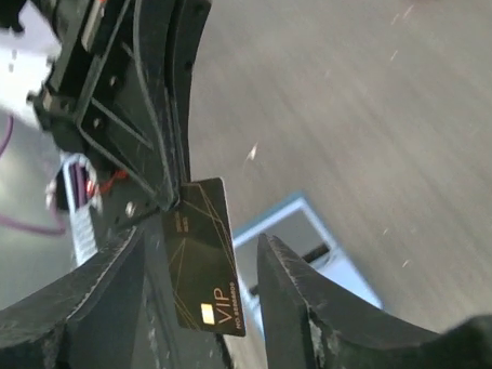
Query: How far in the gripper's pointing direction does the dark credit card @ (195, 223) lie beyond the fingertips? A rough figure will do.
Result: 0.07 m ahead.
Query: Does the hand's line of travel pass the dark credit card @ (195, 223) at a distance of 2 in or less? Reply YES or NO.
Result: NO.
